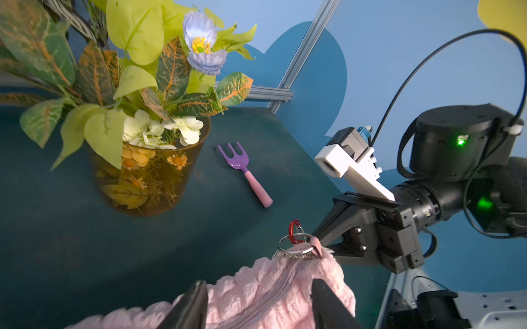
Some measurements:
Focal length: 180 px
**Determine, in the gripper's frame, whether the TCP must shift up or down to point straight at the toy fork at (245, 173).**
down

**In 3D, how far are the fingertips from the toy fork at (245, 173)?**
38.4 cm

